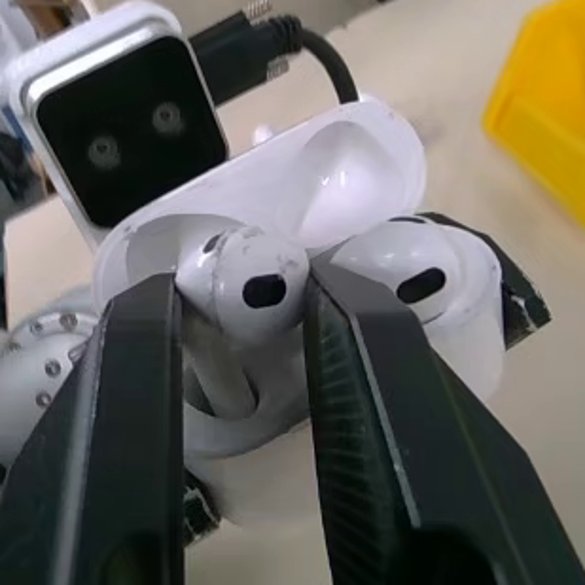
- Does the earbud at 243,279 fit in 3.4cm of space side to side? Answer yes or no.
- Yes
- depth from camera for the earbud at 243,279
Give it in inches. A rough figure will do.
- Approximately 4in.
